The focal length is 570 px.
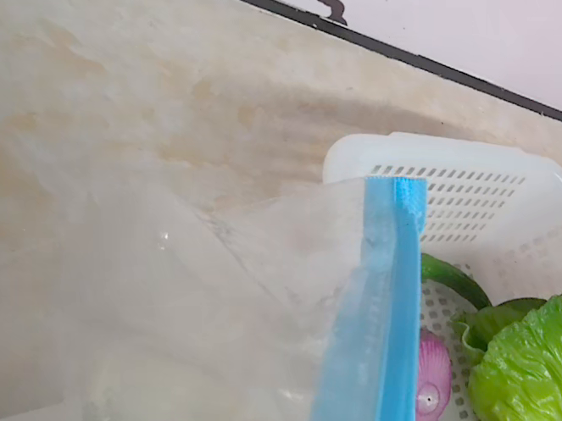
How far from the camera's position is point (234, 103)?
461 mm

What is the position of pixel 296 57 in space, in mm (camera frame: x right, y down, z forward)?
(18, -129, 520)

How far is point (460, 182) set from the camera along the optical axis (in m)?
0.428

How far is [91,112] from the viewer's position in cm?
40.2

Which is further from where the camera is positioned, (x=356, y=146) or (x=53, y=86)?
(x=53, y=86)

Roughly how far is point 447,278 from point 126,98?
11.15 inches

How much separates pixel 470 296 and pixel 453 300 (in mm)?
17

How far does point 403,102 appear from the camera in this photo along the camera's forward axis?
0.566 meters

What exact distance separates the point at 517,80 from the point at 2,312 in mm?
635

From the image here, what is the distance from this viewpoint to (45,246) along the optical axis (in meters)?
0.350

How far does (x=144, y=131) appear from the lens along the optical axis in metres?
0.413

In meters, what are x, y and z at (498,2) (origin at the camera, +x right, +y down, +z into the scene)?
(0.246, -0.219, 0.611)

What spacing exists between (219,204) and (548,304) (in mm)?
244

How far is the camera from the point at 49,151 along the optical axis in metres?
0.376

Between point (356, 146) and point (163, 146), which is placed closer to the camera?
point (356, 146)

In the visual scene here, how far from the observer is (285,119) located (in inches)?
18.85
